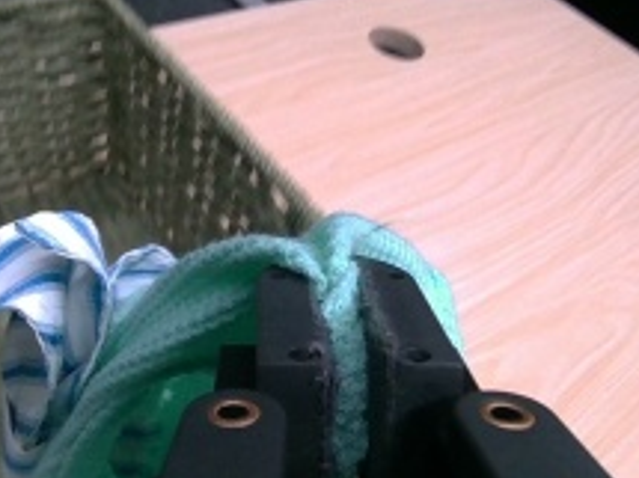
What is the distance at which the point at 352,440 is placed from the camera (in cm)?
8.8

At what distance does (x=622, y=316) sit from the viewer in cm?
40.8

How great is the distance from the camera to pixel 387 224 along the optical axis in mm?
409

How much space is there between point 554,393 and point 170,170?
23.4 centimetres

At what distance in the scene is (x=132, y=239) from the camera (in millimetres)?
343

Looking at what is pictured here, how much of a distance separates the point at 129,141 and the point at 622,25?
1574 mm

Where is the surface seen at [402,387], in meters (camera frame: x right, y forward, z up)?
(0.010, 0.077, -0.018)

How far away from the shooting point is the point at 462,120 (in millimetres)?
509

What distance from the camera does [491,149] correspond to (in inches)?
19.40

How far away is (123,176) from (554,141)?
339mm

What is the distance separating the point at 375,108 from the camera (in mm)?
490

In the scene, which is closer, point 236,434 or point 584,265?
point 236,434

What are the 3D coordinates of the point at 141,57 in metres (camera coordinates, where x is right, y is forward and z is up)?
(-0.079, 0.284, 0.080)

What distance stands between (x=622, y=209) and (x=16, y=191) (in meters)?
0.410

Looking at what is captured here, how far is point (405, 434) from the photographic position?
0.258ft

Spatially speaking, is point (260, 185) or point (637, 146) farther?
point (637, 146)

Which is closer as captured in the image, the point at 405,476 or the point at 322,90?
the point at 405,476
